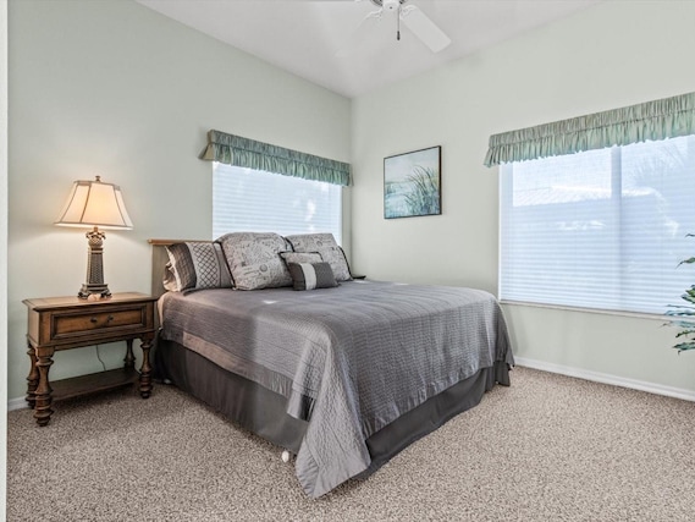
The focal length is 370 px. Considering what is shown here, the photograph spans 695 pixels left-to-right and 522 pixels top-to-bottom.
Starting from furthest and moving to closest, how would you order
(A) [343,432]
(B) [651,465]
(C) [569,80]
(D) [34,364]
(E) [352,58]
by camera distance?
(E) [352,58], (C) [569,80], (D) [34,364], (B) [651,465], (A) [343,432]

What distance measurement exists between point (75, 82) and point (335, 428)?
2.80 m

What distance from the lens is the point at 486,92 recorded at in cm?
350

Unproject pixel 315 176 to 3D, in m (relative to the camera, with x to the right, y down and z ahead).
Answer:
(-0.35, -0.92, 4.10)

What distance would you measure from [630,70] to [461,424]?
2.78 m

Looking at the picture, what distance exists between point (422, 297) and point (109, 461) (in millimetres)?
1830

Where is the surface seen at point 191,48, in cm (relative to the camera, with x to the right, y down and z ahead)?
(-132, -179, 310)

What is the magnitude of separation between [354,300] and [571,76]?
2562 mm

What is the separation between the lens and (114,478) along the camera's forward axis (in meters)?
1.58

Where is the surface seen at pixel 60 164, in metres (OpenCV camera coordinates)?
(-1.93, -0.65, 2.44)

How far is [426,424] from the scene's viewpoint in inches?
80.6

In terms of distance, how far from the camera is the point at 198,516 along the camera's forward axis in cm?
137

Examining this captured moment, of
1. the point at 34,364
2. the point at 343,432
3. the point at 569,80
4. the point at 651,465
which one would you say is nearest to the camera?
the point at 343,432

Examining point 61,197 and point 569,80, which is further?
point 569,80

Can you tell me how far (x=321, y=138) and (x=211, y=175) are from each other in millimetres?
1482

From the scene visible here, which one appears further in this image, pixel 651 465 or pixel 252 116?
pixel 252 116

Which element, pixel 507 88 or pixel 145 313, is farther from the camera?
pixel 507 88

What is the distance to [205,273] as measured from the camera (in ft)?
8.93

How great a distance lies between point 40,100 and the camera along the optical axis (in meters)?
2.35

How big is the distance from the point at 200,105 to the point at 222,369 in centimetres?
227

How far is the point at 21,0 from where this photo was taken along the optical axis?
7.45 feet

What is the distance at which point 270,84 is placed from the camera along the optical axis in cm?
371

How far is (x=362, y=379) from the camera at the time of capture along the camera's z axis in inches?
64.5
